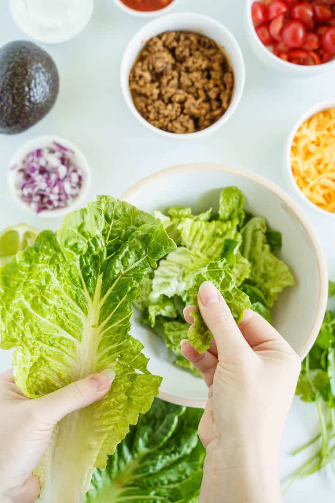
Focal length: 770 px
- the torn lettuce piece at (229, 295) width, estimated: 49mm
- the white ceramic bowl at (281, 218) width, estimated: 235mm
- the torn lettuce piece at (229, 295) depth (from camera): 662mm
- width across the bowl of ground beef at (183, 75): 135mm
